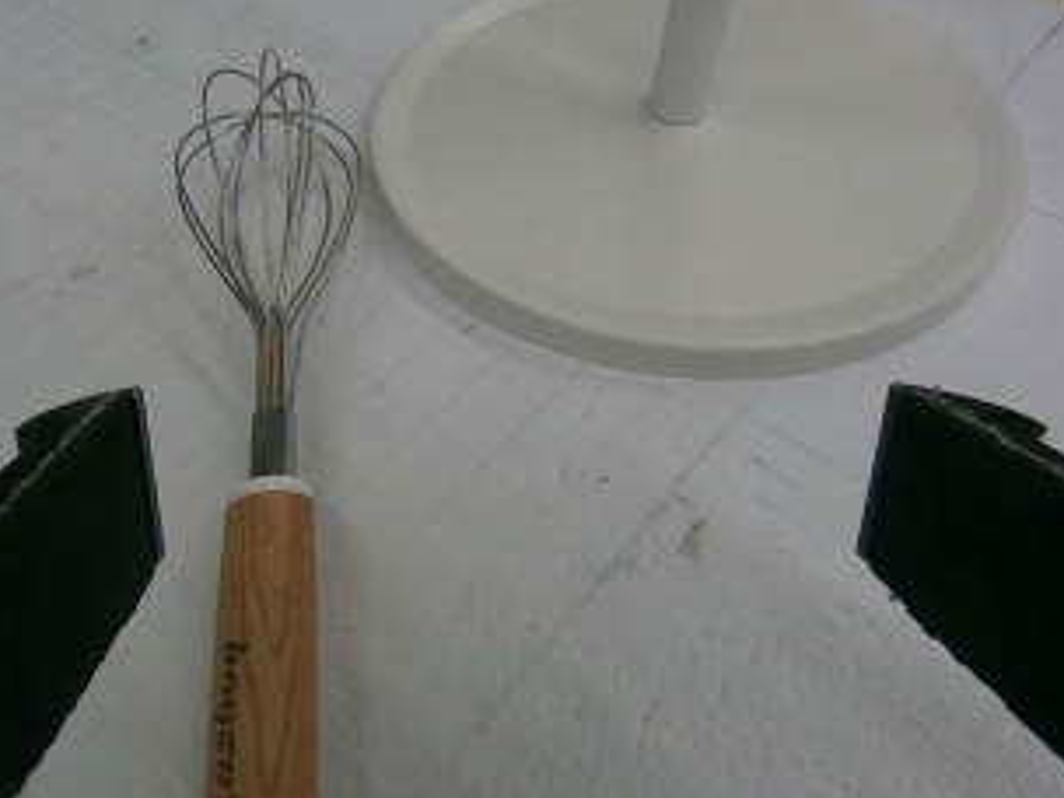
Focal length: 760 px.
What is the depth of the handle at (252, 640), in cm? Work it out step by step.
Physical span ≈ 1.9 cm
Edge pixels: (218, 640), (313, 640)
Apparent span = 313 − 218 = 95 px
Distance from the camera = focal length × physical span ÷ apparent span = 760 × 1.9 ÷ 95 = 15.2 cm
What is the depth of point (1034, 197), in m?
0.23
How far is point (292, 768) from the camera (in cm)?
13.5
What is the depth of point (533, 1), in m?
0.30
